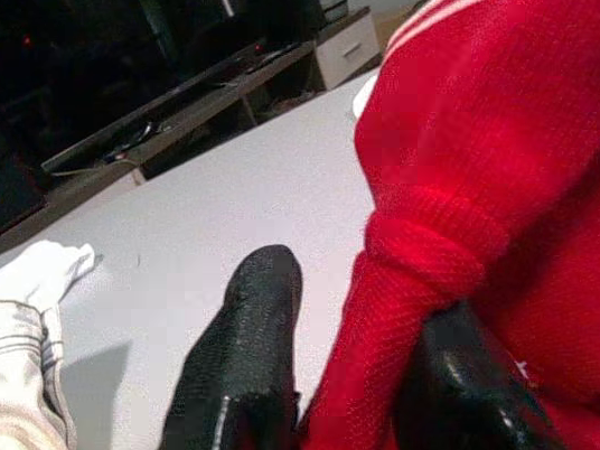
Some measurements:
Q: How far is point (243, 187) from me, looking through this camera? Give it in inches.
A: Point (243, 187) sits about 24 in away.
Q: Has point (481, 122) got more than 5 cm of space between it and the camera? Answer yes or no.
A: yes
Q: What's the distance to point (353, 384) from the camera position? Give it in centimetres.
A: 6 cm from the camera.
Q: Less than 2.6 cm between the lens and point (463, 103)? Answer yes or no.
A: no
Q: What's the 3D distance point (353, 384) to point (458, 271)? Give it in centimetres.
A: I get 2 cm.
